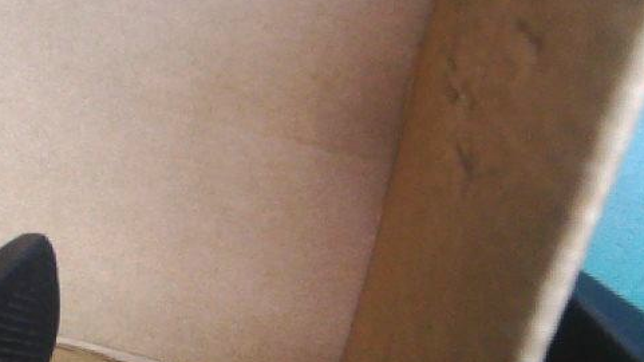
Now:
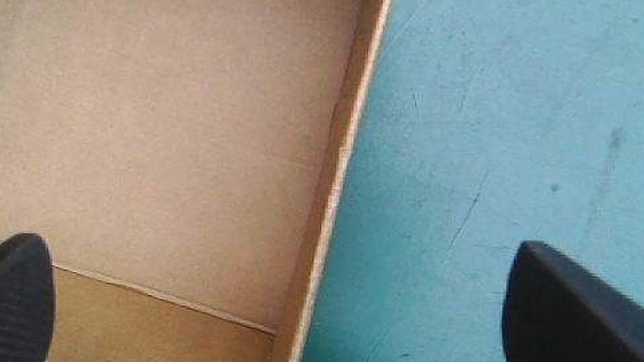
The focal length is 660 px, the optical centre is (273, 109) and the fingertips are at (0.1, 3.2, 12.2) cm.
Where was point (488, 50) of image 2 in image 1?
out of view
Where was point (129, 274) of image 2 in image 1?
[81, 329]
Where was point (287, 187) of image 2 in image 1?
[327, 197]
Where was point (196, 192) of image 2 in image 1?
[168, 208]
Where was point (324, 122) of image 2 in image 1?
[395, 81]
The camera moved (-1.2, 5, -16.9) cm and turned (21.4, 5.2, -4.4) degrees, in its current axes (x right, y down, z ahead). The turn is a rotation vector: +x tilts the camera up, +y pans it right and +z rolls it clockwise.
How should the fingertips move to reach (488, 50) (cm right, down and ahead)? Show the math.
Match in image 1: out of view, so can't triangulate
Depth ≈ 32.8 cm
Right of the camera = (x − centre x) × depth ÷ focal length = (488 − 273) × 32.8 ÷ 660 = 10.7 cm
Down from the camera = (y − centre y) × depth ÷ focal length = (50 − 109) × 32.8 ÷ 660 = -2.9 cm
From the fingertips = (right, down, depth) − fingertips = (10.7, -2.9, 32.8) − (0.1, 3.2, 12.2) = (10.6, -6.1, 20.6) cm
Would closing now pinch that exact spot? no
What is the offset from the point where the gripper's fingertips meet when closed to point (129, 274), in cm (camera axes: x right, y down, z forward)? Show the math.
Match in image 1: (81, 329)
Lens distortion: small
Without the rotation = (81, 329) rotated by (-21.4, -5.2, 4.4) degrees = (-73, 651)
Disparity in y = 651 − 274 = 377 px
Pixels from centre = 651 − 109 = 542 px
Depth = (focal length × move down − pixels from centre × move ahead) ÷ disparity = (660 × 5 − 542 × (-16.9)) ÷ 377 = (3300 − (-9159.8)) ÷ 377 = 12459.8 ÷ 377 = 33.0 cm
Right of the camera = (x − centre x) × depth ÷ focal length = (129 − 273) × 33.0 ÷ 660 = -7.2 cm
Down from the camera = (y − centre y) × depth ÷ focal length = (274 − 109) × 33.0 ÷ 660 = 8.2 cm
From the fingertips = (right, down, depth) − fingertips = (-7.2, 8.2, 33.0) − (0.1, 3.2, 12.2) = (-7.3, 5.0, 20.8) cm
Would closing now pinch that exact spot? no
